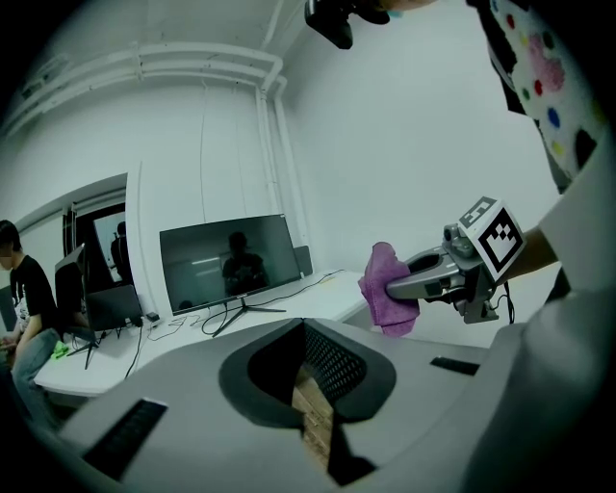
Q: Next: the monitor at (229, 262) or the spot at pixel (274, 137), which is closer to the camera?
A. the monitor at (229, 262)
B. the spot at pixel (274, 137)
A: A
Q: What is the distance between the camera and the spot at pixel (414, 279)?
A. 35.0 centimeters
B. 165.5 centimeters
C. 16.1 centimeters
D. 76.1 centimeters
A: C
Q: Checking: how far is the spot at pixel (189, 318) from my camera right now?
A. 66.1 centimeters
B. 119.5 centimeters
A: A
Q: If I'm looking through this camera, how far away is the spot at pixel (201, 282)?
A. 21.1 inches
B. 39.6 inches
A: A
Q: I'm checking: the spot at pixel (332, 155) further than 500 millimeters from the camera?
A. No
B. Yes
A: B
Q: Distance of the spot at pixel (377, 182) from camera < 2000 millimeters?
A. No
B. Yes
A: B
